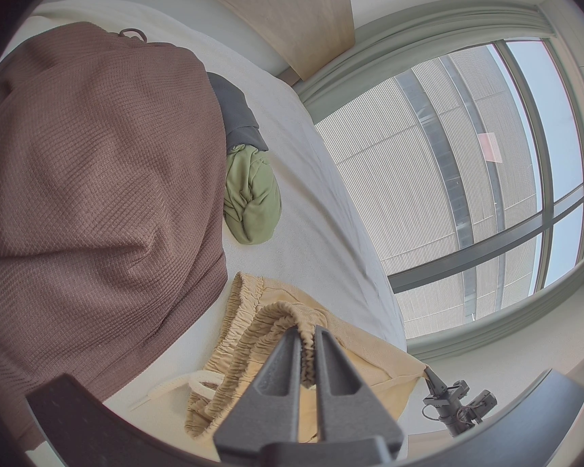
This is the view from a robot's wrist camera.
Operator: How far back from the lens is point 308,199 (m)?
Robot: The depth is 0.407 m.
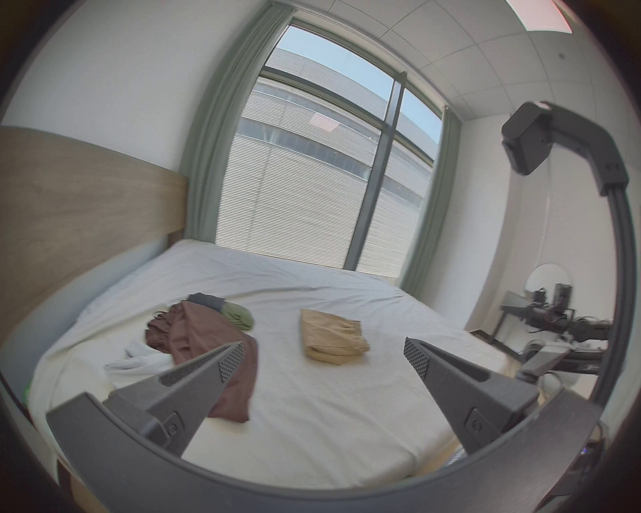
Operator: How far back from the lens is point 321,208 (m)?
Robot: The depth is 1.640 m.
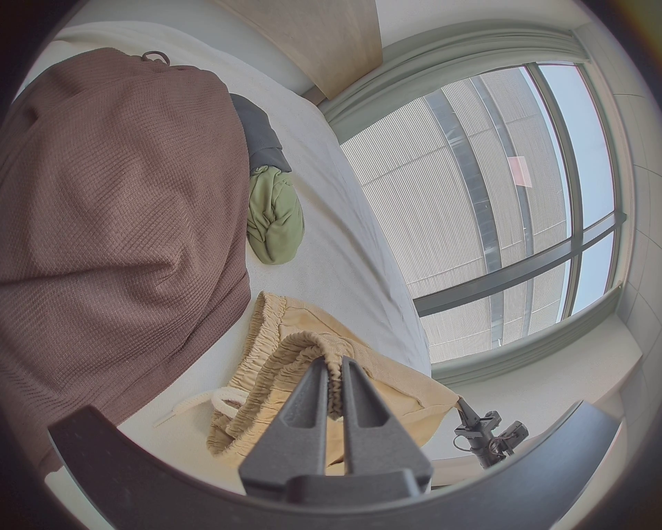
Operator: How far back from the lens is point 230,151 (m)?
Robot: The depth is 0.142 m.
